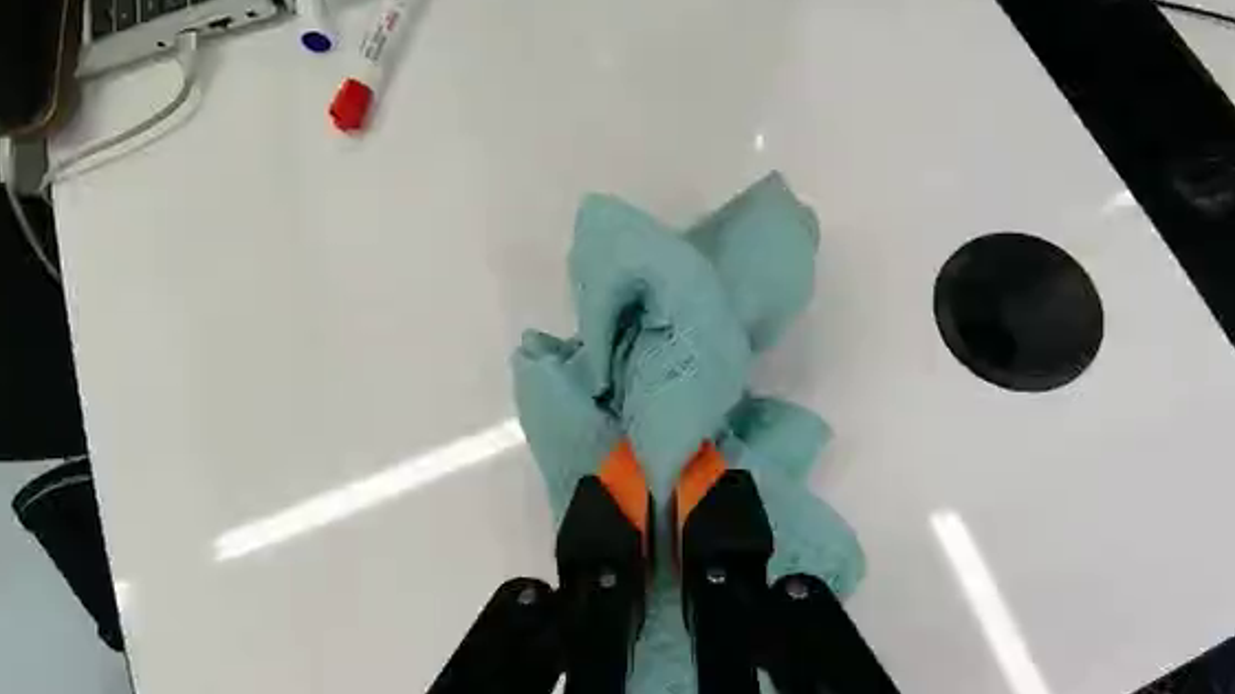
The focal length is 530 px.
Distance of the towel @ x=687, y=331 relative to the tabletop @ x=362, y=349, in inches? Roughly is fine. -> 9 in
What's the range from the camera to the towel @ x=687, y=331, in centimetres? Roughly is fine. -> 15 cm
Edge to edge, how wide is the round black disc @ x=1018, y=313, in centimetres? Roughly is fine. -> 9 cm
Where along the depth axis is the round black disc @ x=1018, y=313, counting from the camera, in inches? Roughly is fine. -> 11 in
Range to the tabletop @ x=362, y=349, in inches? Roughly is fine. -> 12 in
